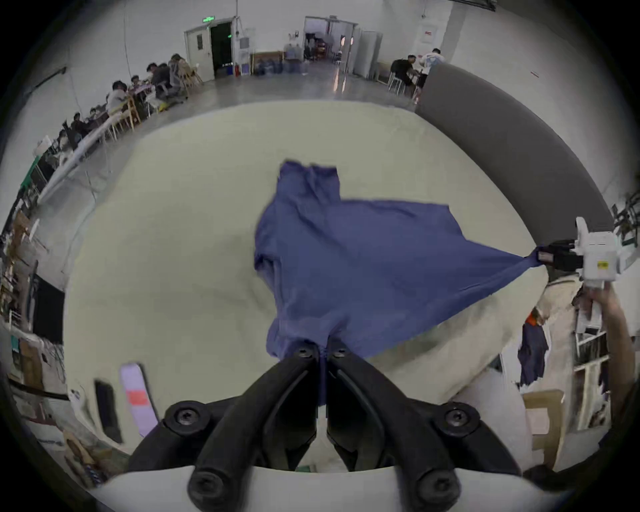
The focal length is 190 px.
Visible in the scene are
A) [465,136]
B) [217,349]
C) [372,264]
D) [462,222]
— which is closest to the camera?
[217,349]

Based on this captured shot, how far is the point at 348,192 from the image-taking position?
19.16 inches

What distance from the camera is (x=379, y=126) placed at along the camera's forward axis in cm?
76.5

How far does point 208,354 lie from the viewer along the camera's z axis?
0.267 m

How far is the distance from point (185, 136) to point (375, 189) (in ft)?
2.815

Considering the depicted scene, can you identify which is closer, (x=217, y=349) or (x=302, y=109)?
(x=217, y=349)

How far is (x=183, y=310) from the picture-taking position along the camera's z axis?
296 mm

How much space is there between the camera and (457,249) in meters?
0.422

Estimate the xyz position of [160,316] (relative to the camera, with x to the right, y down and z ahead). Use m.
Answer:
(-0.319, 0.120, 0.280)

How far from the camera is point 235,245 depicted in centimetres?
37.5

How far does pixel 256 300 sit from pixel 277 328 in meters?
0.064

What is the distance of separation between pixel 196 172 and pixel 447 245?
30.13 inches

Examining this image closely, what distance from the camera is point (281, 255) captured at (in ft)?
1.175

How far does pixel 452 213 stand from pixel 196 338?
748mm

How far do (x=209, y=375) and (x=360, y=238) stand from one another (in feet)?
1.223

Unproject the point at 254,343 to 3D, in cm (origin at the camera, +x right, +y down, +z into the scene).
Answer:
(-11.2, 14.8, 29.0)

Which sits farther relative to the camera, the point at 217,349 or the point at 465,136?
the point at 465,136

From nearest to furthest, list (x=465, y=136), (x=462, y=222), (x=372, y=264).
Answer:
1. (x=372, y=264)
2. (x=462, y=222)
3. (x=465, y=136)

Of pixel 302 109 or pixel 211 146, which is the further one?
pixel 302 109

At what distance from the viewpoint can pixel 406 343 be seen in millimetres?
313

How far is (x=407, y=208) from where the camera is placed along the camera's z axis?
46.6cm

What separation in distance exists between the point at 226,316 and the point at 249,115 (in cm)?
92.0

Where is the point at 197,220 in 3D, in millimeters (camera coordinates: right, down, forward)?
(-298, -88, 396)
